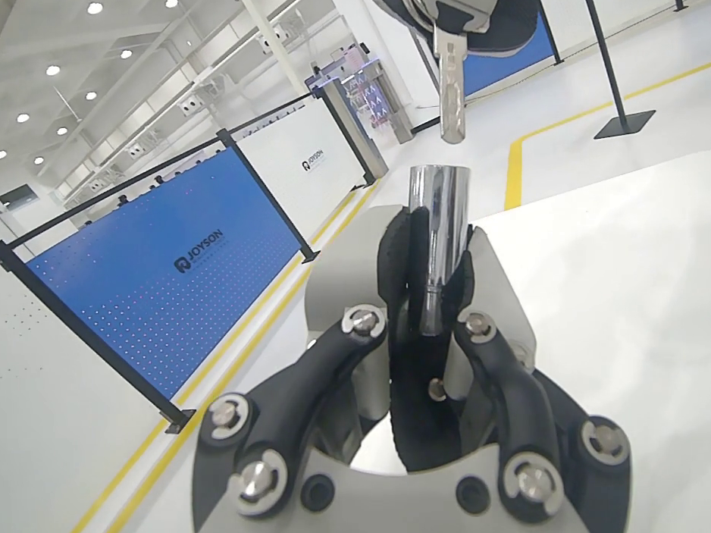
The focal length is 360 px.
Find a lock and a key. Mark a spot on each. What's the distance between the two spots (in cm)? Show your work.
Lock: pixel (440, 196), depth ≈ 10.5 cm
Key: pixel (452, 92), depth ≈ 10.8 cm
Offset across the image ≈ 3.2 cm
Depth offset = 10.8 - 10.5 = 0.3 cm
Total distance = √(offset across the image² + depth offset²) = √(3.2² + 0.3²) = 3.2 cm
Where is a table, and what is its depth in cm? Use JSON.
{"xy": [691, 324], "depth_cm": 34.3}
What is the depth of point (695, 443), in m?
0.264
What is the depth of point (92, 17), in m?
4.694
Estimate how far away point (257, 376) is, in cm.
189.6
